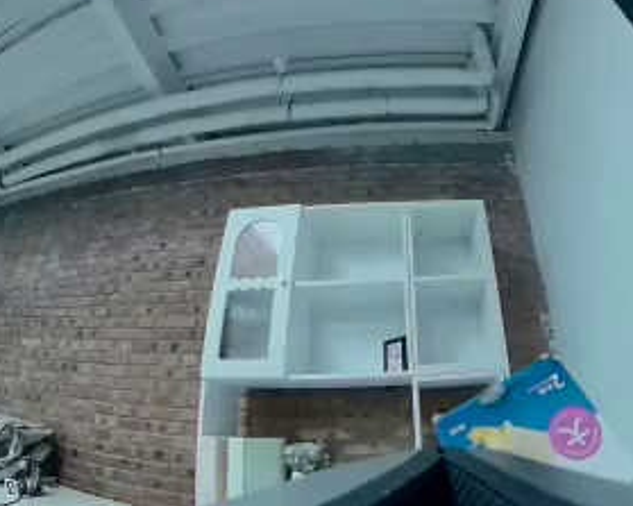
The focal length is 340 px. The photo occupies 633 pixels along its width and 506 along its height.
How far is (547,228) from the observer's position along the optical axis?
4.373ft

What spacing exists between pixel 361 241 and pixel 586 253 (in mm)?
953

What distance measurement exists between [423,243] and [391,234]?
0.492 ft

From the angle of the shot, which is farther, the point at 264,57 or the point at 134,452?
the point at 264,57

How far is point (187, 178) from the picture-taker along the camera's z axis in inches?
86.22

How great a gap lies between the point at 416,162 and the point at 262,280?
110.8 centimetres

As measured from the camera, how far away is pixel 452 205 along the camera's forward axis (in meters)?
1.285

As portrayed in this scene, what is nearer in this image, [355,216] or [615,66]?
[615,66]

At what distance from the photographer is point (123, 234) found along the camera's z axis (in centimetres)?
209.7

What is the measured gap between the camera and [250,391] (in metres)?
1.432

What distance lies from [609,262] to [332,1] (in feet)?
5.885

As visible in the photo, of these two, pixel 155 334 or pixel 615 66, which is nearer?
pixel 615 66

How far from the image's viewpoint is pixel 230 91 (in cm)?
173.3

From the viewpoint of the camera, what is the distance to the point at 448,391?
3.850ft

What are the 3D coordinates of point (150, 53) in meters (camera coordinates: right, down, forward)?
(-0.969, -1.093, 1.831)

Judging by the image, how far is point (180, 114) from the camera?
2.036 m

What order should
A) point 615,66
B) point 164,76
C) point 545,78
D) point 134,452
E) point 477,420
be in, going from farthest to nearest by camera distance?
1. point 164,76
2. point 134,452
3. point 545,78
4. point 615,66
5. point 477,420

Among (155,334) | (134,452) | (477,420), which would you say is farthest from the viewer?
(155,334)

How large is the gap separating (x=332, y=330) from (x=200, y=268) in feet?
2.650

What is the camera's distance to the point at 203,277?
1.785 metres

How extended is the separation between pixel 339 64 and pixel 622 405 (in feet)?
7.063

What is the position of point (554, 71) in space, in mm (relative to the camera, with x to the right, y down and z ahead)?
(993, -858, 1193)

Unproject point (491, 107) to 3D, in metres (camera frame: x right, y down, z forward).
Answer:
(0.855, -0.784, 1.554)
